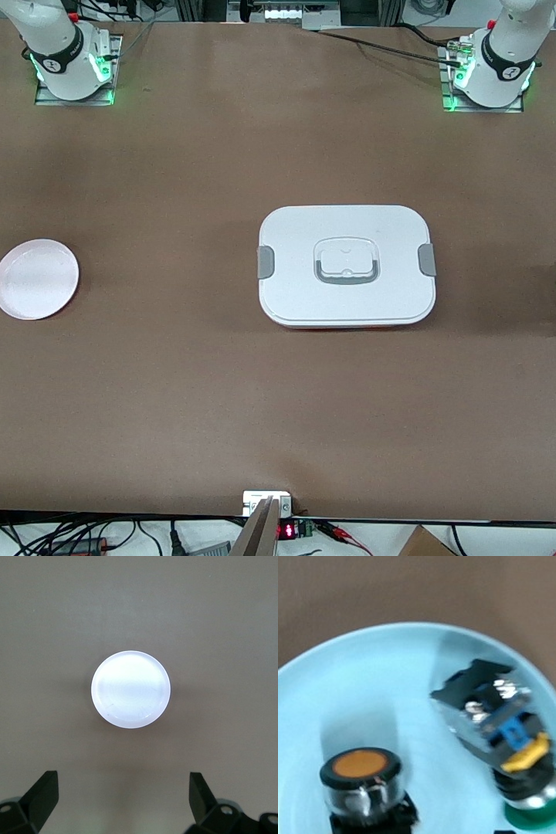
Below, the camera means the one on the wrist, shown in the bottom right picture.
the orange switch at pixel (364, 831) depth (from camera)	183 millimeters
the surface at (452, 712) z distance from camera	191 millimeters
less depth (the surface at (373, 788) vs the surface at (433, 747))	the surface at (373, 788)
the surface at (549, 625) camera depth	225 millimeters
